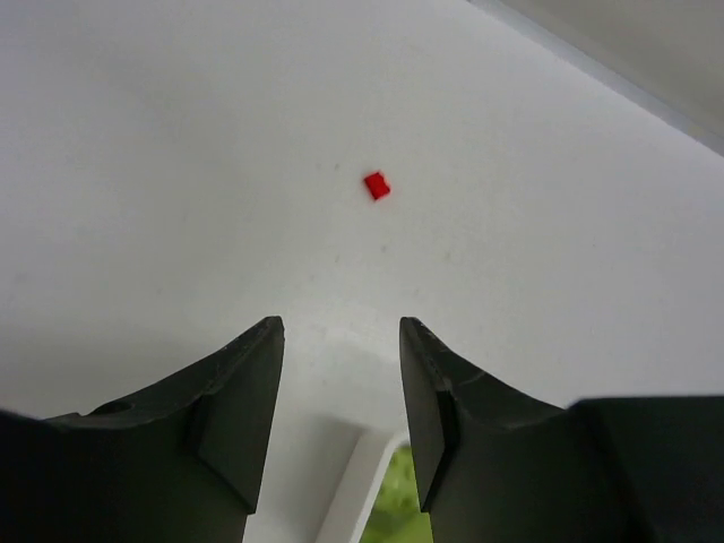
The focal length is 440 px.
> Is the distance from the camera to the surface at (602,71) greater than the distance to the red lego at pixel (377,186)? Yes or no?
Yes.
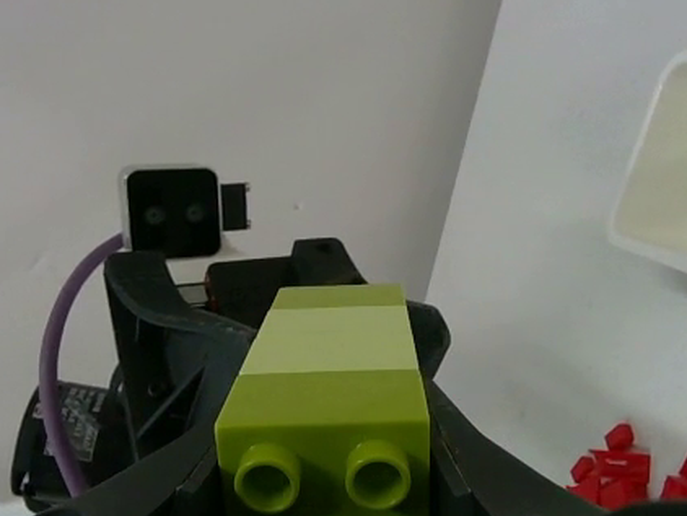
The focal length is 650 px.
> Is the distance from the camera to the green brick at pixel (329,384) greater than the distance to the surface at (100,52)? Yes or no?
No.
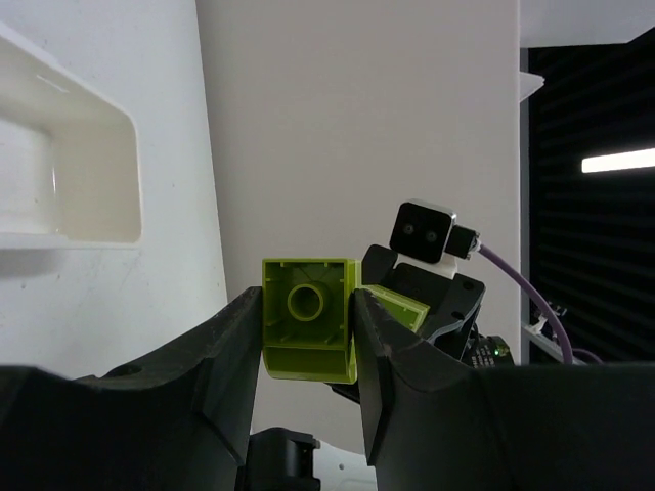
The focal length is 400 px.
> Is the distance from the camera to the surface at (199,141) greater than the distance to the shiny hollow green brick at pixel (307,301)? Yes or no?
Yes.
